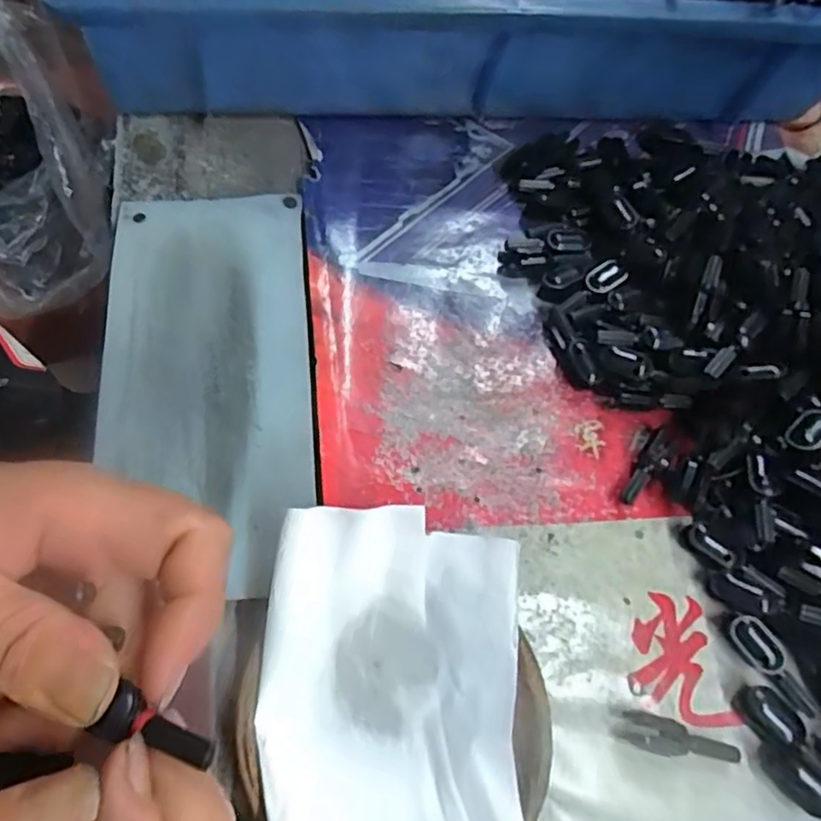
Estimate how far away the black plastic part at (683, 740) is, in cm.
24.5
